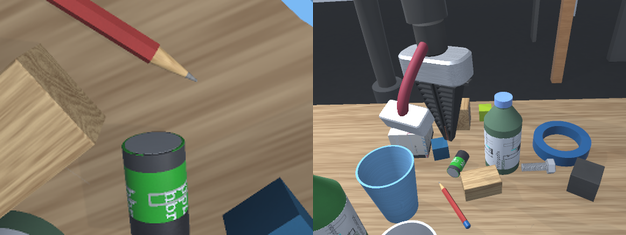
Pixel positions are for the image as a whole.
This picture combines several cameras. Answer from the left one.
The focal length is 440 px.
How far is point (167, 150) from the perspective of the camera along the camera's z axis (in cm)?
17.1

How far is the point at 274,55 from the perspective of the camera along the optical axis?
181mm

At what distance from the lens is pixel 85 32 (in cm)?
18.0

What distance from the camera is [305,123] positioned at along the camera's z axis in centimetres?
19.0

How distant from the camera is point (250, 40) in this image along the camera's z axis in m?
0.179

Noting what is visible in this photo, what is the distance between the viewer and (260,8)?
175mm

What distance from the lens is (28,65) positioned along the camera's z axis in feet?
0.514

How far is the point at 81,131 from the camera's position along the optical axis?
0.159 metres

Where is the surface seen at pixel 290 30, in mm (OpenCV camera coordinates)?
(54, -35, 178)

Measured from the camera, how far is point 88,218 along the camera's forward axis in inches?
8.18
